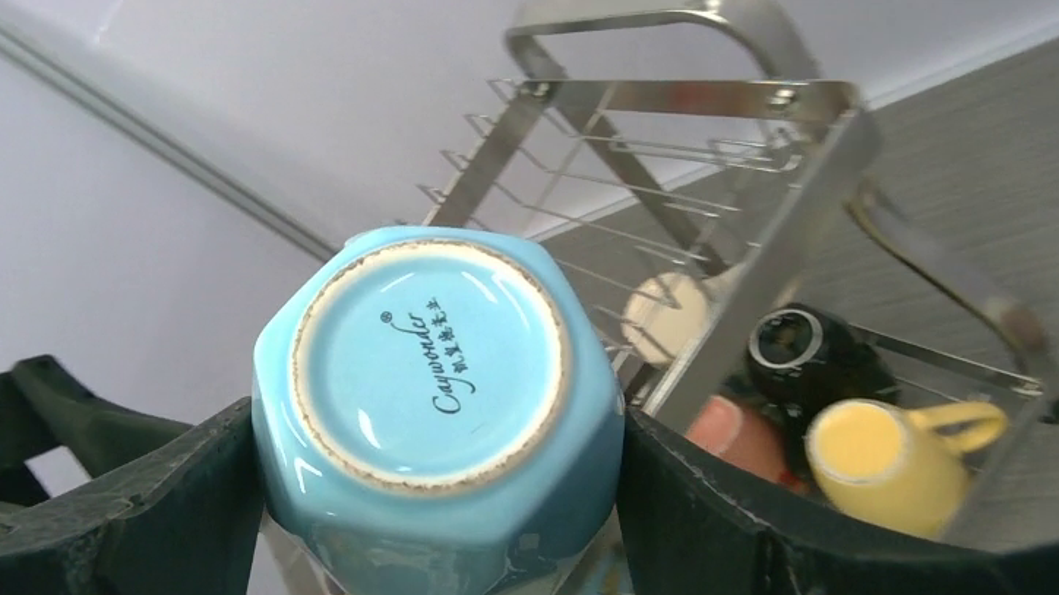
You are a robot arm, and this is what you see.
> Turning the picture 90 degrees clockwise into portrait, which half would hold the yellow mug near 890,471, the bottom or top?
Bottom
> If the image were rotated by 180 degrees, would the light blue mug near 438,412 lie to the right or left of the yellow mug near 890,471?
Right
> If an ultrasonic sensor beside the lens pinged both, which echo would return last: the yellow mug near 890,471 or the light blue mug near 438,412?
The yellow mug
